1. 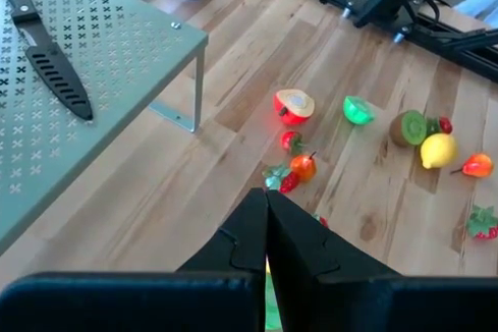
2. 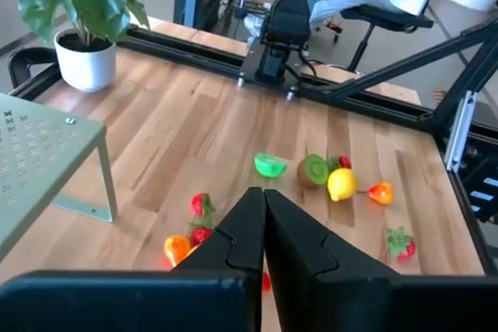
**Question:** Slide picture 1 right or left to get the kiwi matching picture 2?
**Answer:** left

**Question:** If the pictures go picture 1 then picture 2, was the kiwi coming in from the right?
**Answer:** yes

